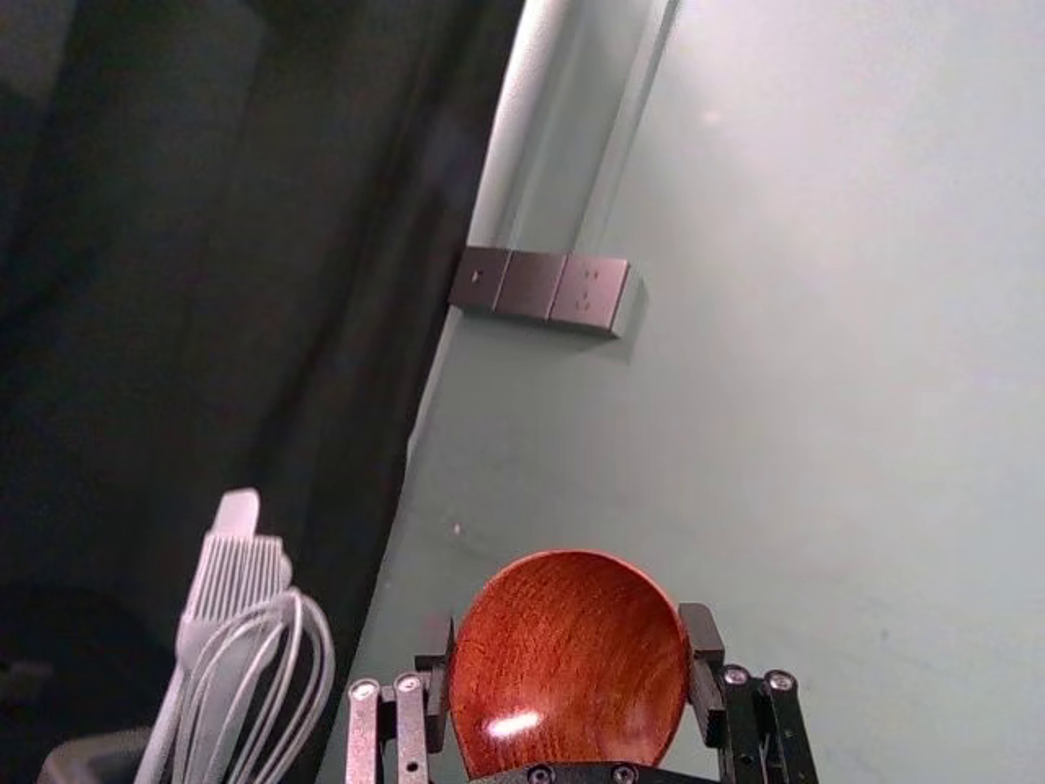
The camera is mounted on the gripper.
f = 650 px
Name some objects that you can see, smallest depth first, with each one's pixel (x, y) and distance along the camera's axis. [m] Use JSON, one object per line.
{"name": "white silicone brush", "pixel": [237, 570], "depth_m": 0.240}
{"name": "black curtain", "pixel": [234, 234], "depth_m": 0.725}

